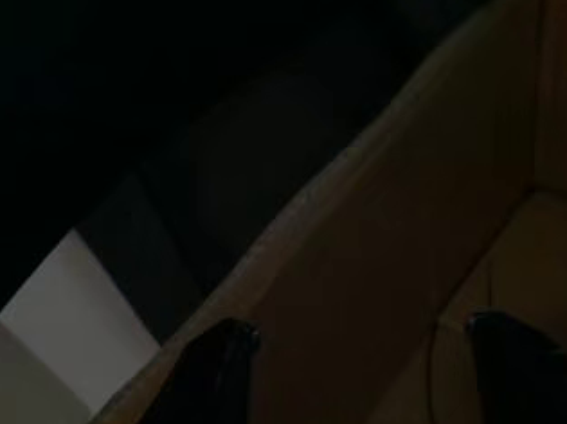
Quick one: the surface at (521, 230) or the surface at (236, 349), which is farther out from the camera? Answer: That's the surface at (521, 230).
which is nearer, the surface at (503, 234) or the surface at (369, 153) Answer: Going with the surface at (369, 153).
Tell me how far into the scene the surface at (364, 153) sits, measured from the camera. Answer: Approximately 307 mm.
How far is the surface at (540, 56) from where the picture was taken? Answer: Somewhere near 406 mm.
